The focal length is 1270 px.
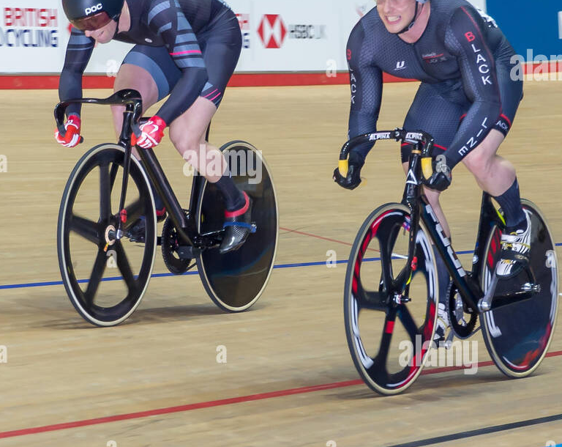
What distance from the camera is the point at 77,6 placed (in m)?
4.19

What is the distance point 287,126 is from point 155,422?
19.1ft

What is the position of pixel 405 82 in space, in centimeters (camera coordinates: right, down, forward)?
(114, -129, 1172)

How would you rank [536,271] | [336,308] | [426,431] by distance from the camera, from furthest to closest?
[336,308] → [536,271] → [426,431]

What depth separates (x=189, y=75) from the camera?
443 centimetres

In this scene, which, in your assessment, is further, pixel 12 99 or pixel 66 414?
pixel 12 99

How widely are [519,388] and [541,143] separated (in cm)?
577

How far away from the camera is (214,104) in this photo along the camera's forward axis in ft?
15.6

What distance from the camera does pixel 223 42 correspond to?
16.0 feet

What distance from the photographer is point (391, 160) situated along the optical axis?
8591 mm

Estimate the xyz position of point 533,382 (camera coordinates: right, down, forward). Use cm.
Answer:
(81, 51, 417)

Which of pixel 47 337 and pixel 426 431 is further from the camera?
pixel 47 337

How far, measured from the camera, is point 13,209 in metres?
6.51

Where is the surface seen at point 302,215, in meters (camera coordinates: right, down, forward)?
(0.12, -0.05, 6.96)

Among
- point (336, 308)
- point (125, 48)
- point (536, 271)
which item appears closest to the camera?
point (536, 271)

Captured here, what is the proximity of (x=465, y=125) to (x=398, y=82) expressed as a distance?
8.21m

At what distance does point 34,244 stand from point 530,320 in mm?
2632

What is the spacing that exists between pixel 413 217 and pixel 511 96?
597mm

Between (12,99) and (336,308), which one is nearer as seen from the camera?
(336,308)

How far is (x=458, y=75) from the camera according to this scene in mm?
3970

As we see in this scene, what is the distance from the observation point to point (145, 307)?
5.02 meters

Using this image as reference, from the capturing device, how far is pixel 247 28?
1051 cm

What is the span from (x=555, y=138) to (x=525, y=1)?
338cm
